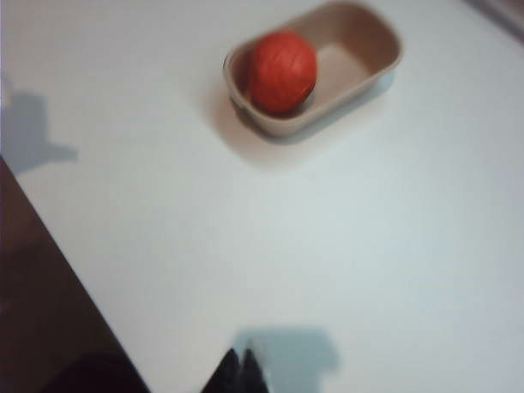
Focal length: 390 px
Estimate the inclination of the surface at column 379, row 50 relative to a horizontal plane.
69 deg
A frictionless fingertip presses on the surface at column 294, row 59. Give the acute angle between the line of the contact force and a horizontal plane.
68 deg
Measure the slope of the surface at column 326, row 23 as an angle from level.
76 deg
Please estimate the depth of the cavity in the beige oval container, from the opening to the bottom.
4.9 cm
